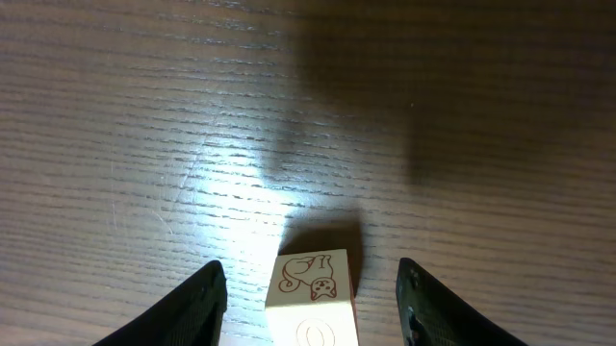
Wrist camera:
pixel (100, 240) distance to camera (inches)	5
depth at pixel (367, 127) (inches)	4
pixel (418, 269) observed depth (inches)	3
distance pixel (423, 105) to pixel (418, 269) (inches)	2
